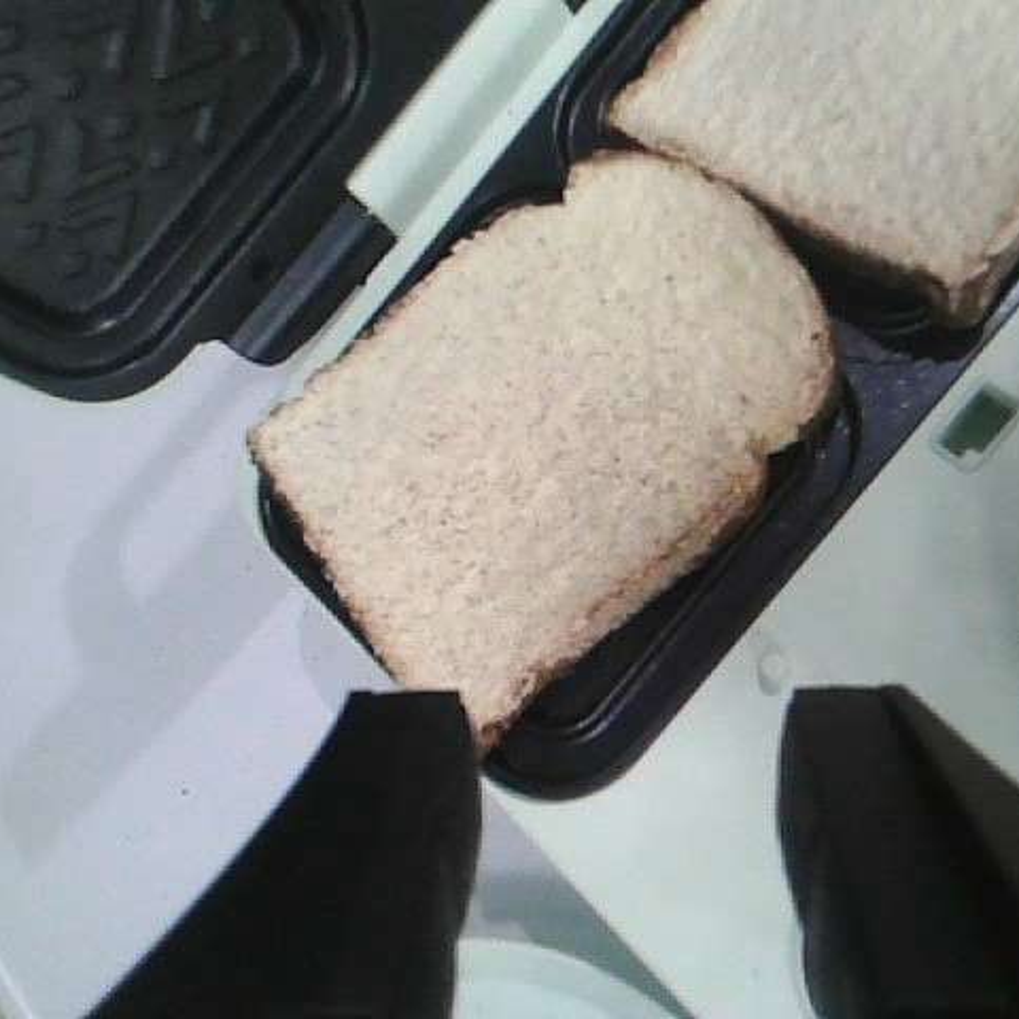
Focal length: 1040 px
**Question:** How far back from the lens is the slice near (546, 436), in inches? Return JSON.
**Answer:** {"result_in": 10.0}

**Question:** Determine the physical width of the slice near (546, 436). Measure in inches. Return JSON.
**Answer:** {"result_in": 5.4}

